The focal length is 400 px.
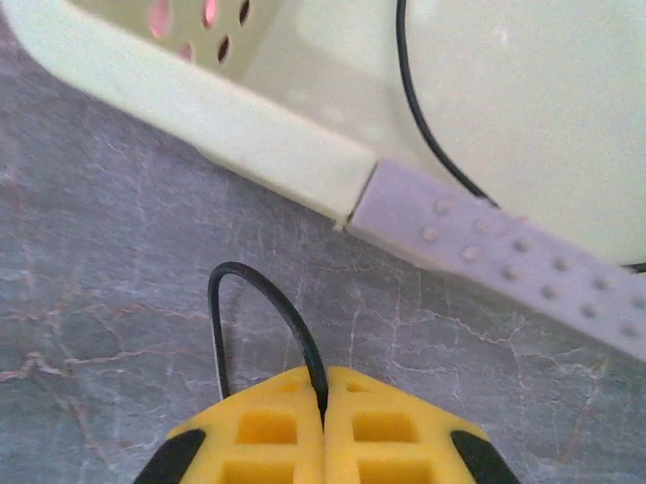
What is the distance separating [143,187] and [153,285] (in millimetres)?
36

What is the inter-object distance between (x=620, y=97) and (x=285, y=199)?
0.433ft

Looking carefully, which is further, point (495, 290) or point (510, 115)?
point (510, 115)

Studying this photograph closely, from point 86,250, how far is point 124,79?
0.102 m

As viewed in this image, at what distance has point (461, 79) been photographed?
14.6cm

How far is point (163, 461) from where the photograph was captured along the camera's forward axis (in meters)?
0.056

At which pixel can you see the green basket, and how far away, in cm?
(252, 136), 5.6 cm

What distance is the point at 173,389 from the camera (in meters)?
0.131

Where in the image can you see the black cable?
(259,279)

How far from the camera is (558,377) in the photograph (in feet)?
0.446

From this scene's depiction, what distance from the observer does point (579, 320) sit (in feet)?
0.177

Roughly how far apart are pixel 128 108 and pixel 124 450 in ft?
0.394

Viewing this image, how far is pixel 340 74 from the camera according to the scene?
14.4cm

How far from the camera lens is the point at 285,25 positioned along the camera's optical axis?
0.143 metres

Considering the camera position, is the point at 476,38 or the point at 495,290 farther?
the point at 476,38

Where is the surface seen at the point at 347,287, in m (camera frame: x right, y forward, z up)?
(0.007, 0.138, -0.017)

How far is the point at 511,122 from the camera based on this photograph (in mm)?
145

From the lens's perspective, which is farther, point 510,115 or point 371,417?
point 510,115

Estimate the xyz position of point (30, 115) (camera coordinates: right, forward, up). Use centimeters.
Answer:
(-10.9, 14.3, 4.5)

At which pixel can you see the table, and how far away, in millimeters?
(91,303), 134 millimeters
